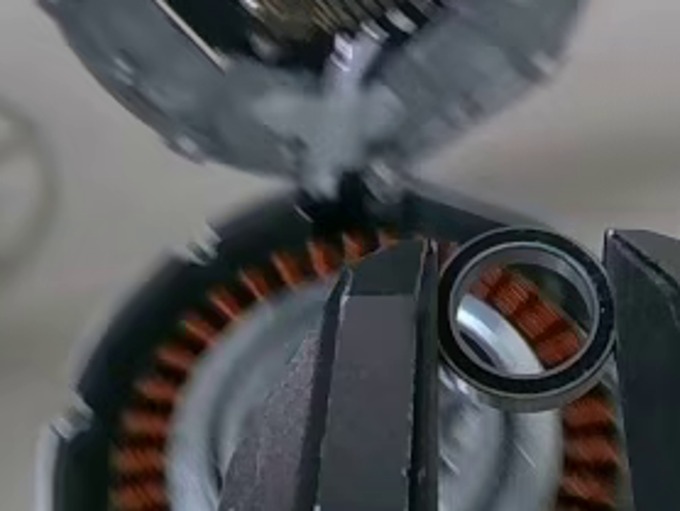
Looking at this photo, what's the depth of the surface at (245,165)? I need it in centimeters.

17.0 cm

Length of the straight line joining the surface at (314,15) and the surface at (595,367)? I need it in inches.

3.4 in

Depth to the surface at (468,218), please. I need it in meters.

0.166 m

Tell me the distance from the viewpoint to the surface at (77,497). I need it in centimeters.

15.2 cm

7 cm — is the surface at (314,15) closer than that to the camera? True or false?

false

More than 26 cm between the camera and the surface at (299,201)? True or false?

false

